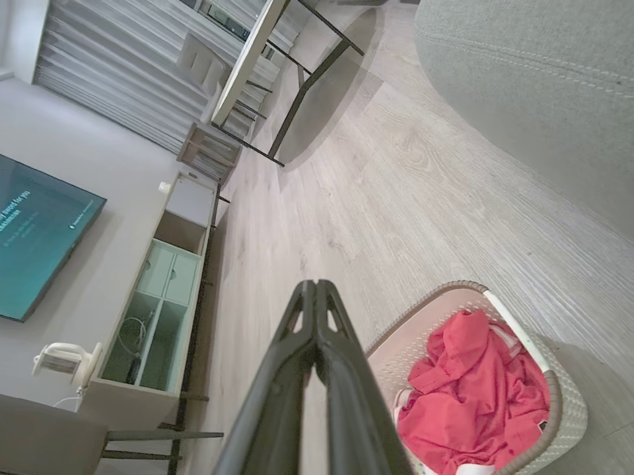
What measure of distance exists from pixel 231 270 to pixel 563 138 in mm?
1969

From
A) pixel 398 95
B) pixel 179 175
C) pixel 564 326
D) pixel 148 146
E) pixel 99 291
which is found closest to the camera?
pixel 564 326

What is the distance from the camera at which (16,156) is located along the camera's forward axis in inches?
105.41

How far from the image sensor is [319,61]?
2.296 m

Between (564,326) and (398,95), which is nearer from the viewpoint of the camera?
(564,326)

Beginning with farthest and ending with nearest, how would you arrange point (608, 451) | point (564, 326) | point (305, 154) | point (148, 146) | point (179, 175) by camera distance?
point (148, 146) → point (179, 175) → point (305, 154) → point (564, 326) → point (608, 451)

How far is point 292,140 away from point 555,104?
1.894 m

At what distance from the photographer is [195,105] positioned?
3.892 meters

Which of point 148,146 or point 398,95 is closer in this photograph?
point 398,95

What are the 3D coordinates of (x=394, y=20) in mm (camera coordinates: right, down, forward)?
(337, -948, 1407)

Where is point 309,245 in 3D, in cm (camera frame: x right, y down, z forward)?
(-3.0, 3.3, 124.8)

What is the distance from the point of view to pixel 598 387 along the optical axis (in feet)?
1.301

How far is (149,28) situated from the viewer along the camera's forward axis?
3.491 meters

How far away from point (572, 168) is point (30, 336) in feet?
7.992

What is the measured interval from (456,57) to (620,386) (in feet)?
1.406

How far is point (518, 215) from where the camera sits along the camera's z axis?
0.576m

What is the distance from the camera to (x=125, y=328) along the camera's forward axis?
5.791 ft

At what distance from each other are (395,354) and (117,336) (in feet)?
5.446

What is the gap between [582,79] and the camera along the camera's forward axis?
21.0 centimetres

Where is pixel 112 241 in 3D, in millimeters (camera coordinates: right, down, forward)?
(-1677, 31, 2636)

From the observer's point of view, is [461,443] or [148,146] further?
[148,146]

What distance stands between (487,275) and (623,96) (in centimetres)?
43.7

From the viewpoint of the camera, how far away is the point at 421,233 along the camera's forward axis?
76.4 cm
